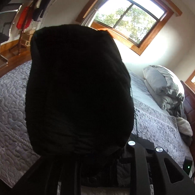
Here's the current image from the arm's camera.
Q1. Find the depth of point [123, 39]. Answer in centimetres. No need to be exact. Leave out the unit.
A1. 165

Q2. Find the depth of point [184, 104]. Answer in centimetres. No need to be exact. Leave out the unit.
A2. 109

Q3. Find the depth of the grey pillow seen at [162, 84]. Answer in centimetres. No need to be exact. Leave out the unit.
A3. 96

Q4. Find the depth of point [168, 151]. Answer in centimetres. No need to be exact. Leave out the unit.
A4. 41

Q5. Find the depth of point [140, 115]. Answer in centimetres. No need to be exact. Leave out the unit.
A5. 58

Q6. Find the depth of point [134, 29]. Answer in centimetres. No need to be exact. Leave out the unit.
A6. 153

